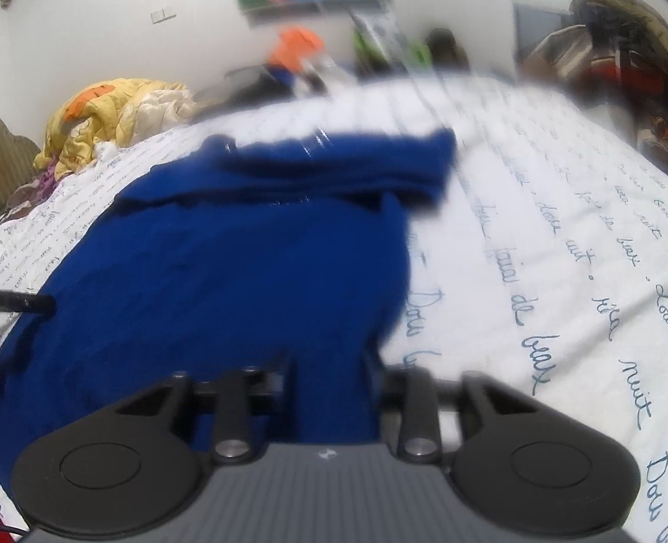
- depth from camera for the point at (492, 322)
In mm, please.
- About 164 millimetres.
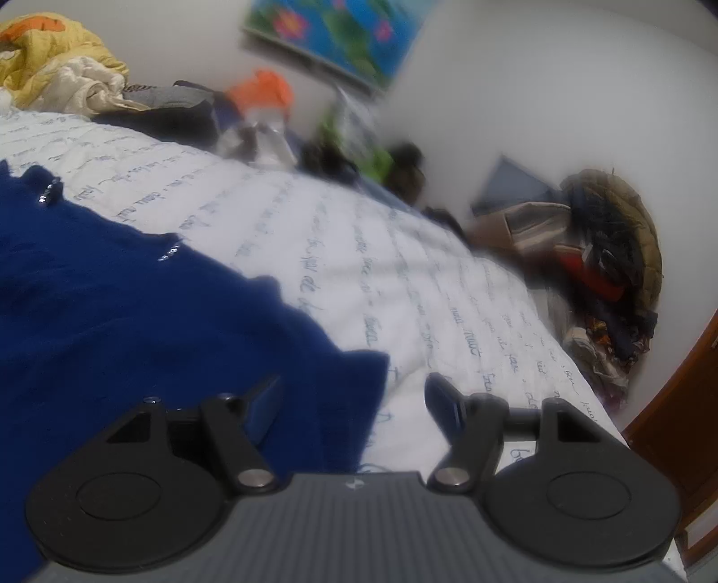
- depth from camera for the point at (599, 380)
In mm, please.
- About 1260 millimetres.
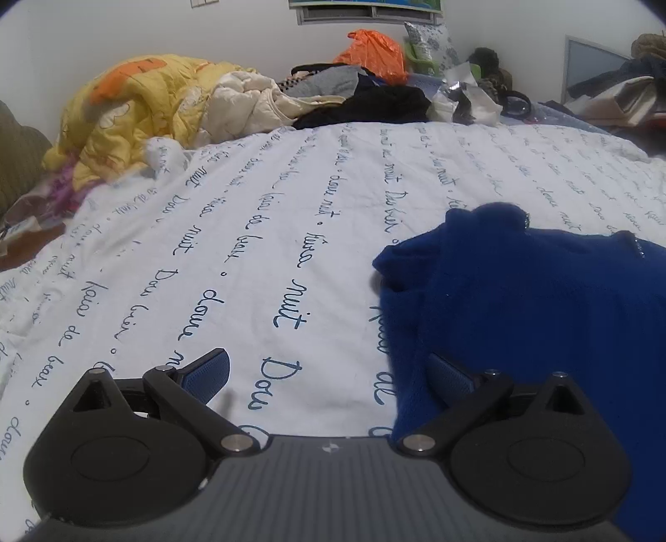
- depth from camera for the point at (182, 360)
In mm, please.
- About 181 millimetres.
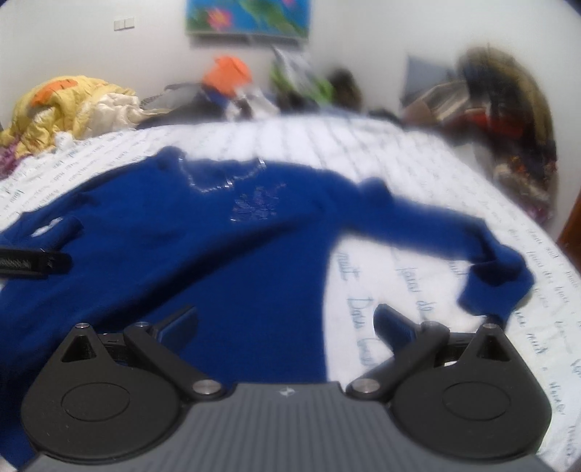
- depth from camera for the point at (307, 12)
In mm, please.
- About 1996 millimetres.
